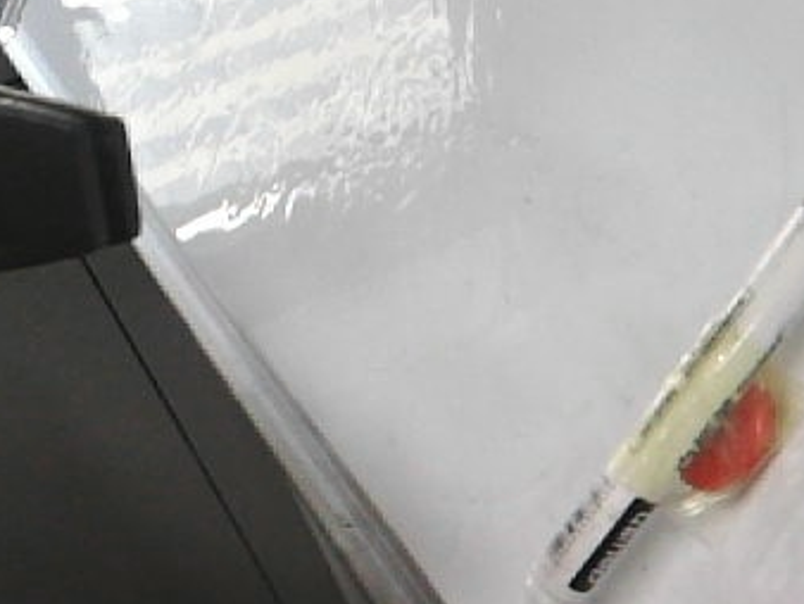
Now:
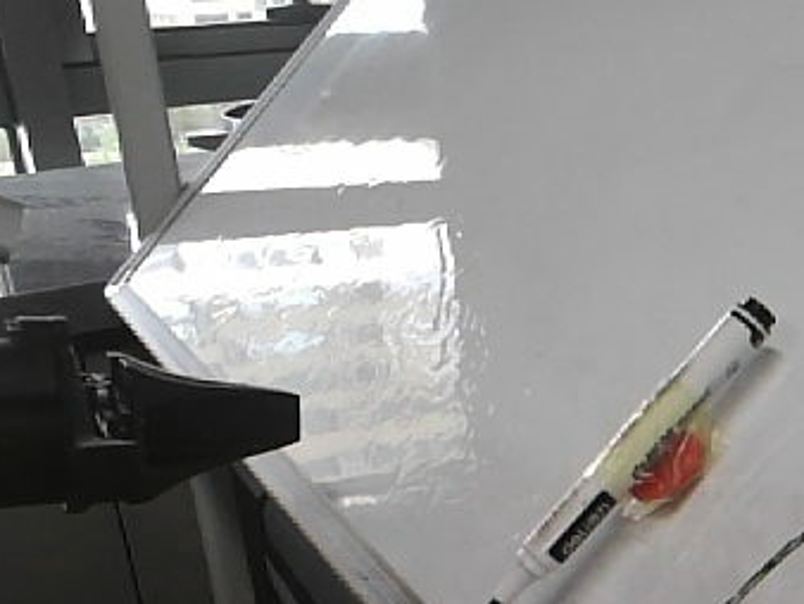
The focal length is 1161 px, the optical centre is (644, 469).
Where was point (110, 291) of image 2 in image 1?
[3, 34]
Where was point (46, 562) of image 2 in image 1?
[30, 347]
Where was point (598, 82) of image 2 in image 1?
out of view
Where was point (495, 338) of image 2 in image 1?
[466, 163]
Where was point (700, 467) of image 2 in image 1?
[774, 438]
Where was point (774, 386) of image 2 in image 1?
out of view
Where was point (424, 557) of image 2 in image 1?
[413, 503]
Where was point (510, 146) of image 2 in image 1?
out of view
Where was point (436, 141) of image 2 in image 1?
out of view
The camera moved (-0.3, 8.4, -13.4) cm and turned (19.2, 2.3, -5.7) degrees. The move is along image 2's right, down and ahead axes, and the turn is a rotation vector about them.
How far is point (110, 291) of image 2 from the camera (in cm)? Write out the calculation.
Match in image 1: (3, 34)
Lens distortion: too large to triangulate
Estimated depth: about 89.5 cm
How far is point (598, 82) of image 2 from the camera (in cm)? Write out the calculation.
Match in image 1: out of view, so can't triangulate
Estimated depth: about 59.3 cm
